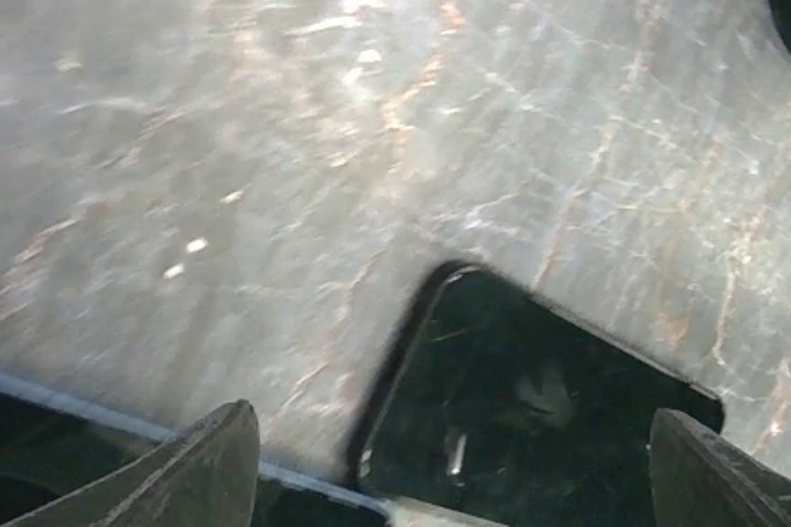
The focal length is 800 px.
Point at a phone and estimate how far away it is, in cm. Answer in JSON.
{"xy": [515, 408], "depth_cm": 24.2}
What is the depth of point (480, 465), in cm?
24.0
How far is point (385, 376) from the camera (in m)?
0.22
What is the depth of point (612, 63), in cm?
23.4
